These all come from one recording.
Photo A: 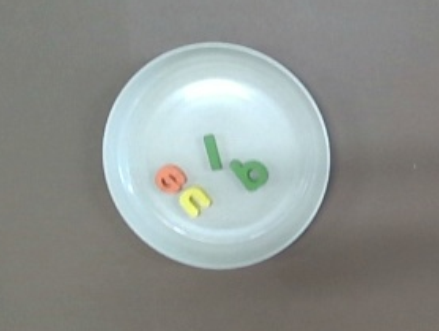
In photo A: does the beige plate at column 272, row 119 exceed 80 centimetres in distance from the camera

No.

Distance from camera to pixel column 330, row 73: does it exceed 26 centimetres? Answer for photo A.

Yes.

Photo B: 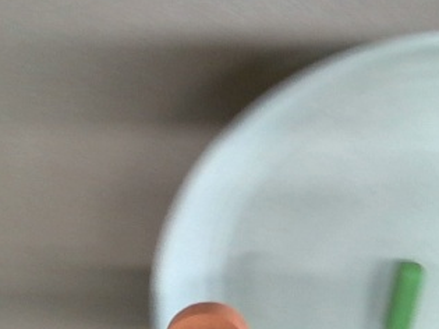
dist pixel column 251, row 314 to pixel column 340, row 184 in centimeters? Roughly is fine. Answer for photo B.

About 6 centimetres.

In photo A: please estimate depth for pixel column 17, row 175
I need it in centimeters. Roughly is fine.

About 60 centimetres.

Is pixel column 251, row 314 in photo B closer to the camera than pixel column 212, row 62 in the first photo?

Yes.

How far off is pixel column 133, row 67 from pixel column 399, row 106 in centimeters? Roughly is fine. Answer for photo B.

About 9 centimetres.

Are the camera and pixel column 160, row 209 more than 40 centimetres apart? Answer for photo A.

Yes.

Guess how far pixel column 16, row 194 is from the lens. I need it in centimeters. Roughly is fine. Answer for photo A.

About 60 centimetres.

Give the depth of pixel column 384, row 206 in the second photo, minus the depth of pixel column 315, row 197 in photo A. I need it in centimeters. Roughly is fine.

-34 centimetres.

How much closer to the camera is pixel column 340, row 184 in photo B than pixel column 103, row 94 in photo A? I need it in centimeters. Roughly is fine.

38 centimetres.

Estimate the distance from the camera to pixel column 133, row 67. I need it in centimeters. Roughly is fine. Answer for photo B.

About 20 centimetres.

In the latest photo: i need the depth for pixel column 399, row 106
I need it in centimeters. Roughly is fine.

About 18 centimetres.

